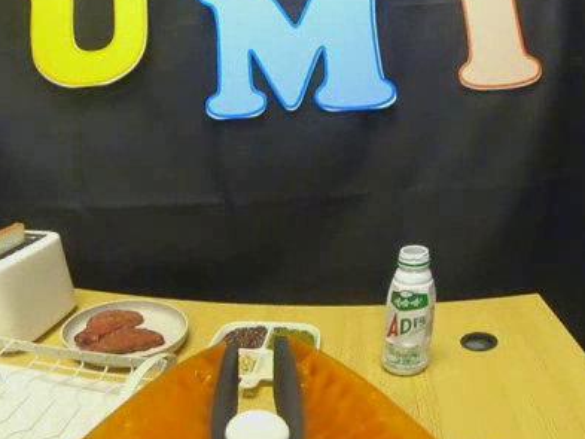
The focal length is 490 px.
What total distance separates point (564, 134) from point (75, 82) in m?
0.940

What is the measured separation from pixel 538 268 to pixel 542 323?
0.238m

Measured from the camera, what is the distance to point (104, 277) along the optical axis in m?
0.951

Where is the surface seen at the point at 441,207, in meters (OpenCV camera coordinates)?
(0.272, -0.019, 0.865)

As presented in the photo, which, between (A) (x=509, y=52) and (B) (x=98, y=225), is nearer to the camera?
(A) (x=509, y=52)

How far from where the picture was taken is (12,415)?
1.524ft

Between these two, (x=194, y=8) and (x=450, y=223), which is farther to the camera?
(x=450, y=223)

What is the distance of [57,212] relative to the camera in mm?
914

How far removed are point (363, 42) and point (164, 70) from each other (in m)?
0.362

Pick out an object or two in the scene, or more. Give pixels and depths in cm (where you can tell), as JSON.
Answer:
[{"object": "wooden table", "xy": [561, 430], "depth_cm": 42.6}, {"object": "orange plate", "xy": [337, 423]}, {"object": "white spoon", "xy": [256, 433], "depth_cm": 8.7}]

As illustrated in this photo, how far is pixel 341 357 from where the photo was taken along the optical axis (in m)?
0.647

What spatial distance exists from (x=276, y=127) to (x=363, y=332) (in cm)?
42.5

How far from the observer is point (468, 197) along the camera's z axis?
85.5cm

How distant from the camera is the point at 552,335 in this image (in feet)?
2.093

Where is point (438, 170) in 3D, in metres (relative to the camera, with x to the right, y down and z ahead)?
(0.263, -0.095, 0.846)

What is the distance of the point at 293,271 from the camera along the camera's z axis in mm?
923

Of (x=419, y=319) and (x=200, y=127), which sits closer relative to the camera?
(x=419, y=319)

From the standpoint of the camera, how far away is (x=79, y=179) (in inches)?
35.04
